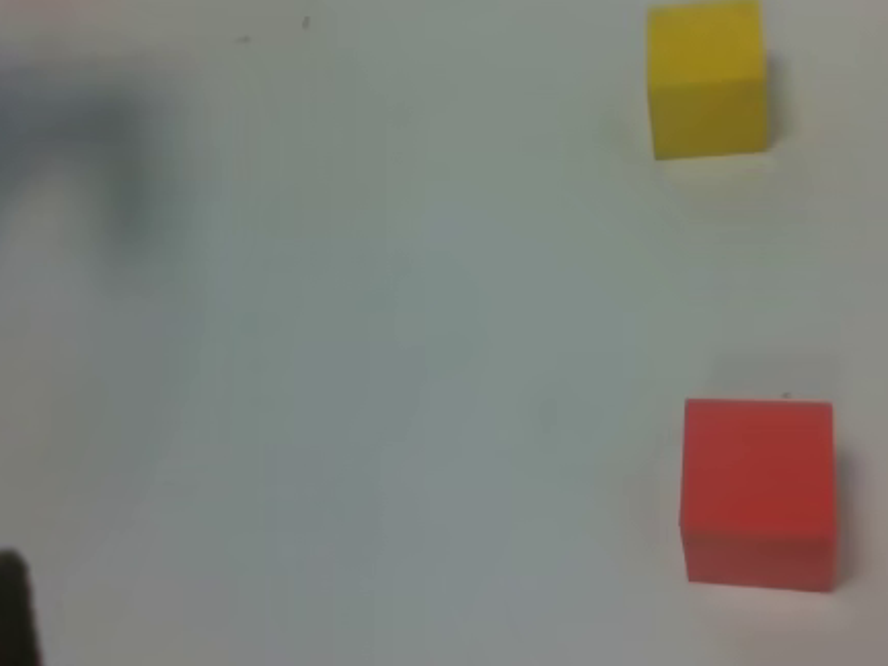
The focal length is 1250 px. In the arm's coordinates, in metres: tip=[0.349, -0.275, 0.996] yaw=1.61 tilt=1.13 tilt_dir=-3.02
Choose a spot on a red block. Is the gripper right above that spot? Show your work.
Red block: at (759, 488)
Where the gripper would land: below the image
Offset right in the image ~ 0.056 m
Offset up in the image ~ 0.110 m
Image right, in the arm's axes = (cos(yaw), sin(yaw)) = (cos(1.61), sin(1.61)) = (-0.039, 0.999)
Image up, in the arm's axes = (-sin(yaw), cos(yaw)) = (-0.999, -0.039)
Move = offset right * image right + offset up * image up = 0.056 * (-0.039, 0.999) + 0.110 * (-0.999, -0.039) = (-0.112, 0.052) m
Goal = tip + move = (0.349, -0.275) + (-0.112, 0.052) = (0.237, -0.223) m
Length of the move = sqrt((-0.112)**2 + 0.052**2) = 0.123 m
Lined up (within 0.02 m)? 0.123 >= 0.02, so no
